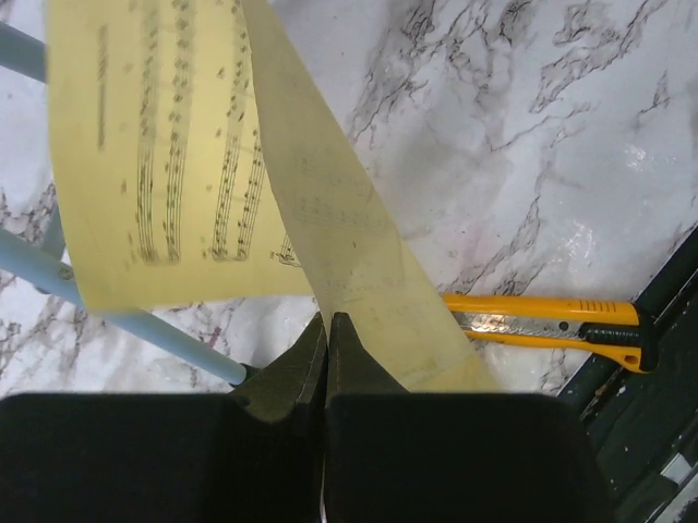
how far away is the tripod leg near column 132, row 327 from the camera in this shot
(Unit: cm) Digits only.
20.8

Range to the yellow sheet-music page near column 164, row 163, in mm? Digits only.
215

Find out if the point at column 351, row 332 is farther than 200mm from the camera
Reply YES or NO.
NO.

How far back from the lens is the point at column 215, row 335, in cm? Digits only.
30.8

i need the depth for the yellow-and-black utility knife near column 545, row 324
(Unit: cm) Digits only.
25.1

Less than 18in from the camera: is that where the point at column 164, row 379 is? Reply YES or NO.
YES.

